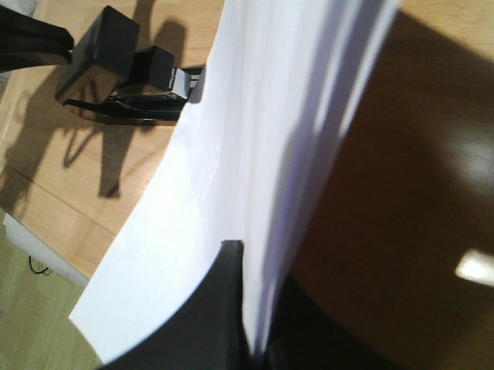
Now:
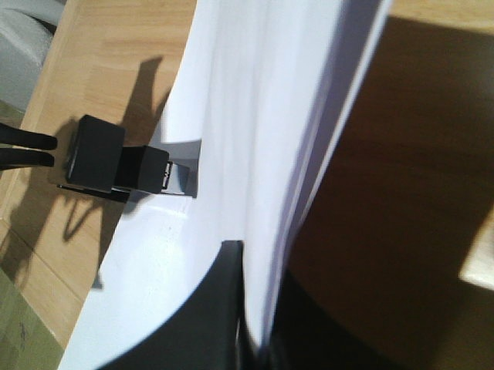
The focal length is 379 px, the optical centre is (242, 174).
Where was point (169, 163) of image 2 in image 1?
[174, 68]
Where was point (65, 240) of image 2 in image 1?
[66, 166]
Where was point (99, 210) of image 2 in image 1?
[99, 135]
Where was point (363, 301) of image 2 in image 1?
[346, 167]
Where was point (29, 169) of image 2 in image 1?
[24, 110]
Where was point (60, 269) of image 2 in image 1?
[61, 192]
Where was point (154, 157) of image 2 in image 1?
[163, 58]
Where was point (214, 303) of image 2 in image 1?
on the gripper
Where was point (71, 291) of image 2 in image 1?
[74, 209]
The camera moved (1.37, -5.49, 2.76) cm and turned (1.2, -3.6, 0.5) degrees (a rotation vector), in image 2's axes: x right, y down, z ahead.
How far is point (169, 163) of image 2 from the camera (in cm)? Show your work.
Same point in image 1: (174, 68)
Lens distortion: small
With the camera's turn undone = (174, 68) rotated by (-1.2, 3.6, -0.5) degrees = (198, 78)
Disparity in y = 78 - 163 = -85 px
Pixels from centre = 78 - 174 = -96 px
Depth = (focal length * move down - pixels from centre * move ahead) / disparity = (379 * (-5.49) - (-96) * 2.76) / (-85) = (-2080.71 - (-264.96)) / (-85) = -1815.75 / (-85) = 21.4 cm
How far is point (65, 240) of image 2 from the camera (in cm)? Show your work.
Same point in image 1: (66, 166)
Lens distortion: small
With the camera's turn undone = (66, 166) rotated by (-1.2, 3.6, -0.5) degrees = (94, 175)
Disparity in y = 175 - 240 = -65 px
Pixels from centre = 175 - 174 = 1 px
Depth = (focal length * move down - pixels from centre * move ahead) / disparity = (379 * (-5.49) - 1 * 2.76) / (-65) = (-2080.71 - 2.76) / (-65) = -2083.47 / (-65) = 32.1 cm
